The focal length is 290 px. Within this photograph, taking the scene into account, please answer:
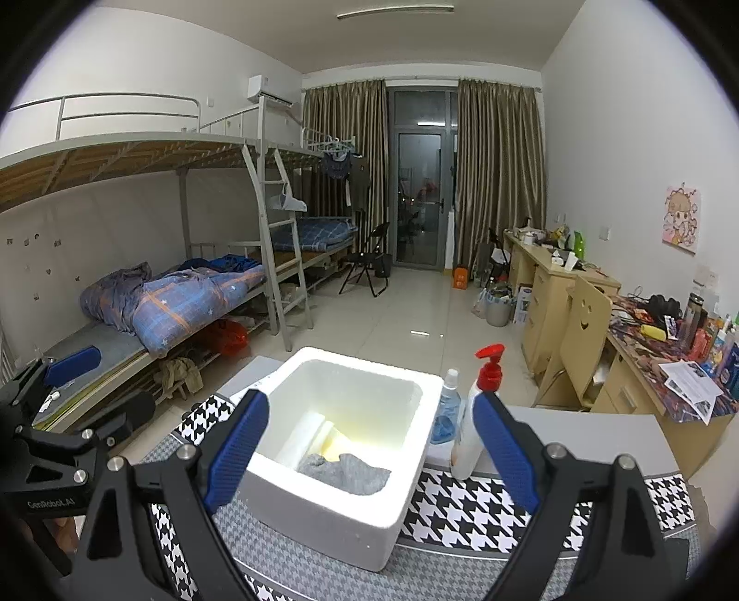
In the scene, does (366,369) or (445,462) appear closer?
(366,369)

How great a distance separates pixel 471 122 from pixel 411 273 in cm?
221.8

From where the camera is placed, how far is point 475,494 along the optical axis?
30.2 centimetres

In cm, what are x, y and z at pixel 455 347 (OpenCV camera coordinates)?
(64.6, 24.3, 205.6)

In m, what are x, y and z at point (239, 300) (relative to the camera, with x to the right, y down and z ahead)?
(-0.823, -0.093, 1.661)

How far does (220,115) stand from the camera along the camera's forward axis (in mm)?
2100

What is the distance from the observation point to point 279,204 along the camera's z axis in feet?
6.239

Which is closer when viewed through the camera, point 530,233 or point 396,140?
point 530,233

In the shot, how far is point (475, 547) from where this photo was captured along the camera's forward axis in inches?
9.08

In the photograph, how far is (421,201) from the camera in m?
3.597

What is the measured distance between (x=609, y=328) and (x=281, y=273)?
6.708ft

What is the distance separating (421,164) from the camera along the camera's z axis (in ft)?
11.126

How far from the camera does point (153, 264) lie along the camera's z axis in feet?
6.044

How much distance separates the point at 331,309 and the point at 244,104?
261.3cm

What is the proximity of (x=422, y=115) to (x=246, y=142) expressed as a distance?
2720 mm

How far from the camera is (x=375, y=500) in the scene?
6.38 inches

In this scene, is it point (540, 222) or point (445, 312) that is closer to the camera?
point (445, 312)

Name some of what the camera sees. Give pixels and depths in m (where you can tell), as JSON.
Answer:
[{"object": "grey soft cloth", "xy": [344, 472], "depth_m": 0.263}, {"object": "small clear bottle", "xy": [447, 407]}, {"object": "red-capped pump bottle", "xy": [465, 444], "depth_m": 0.304}]
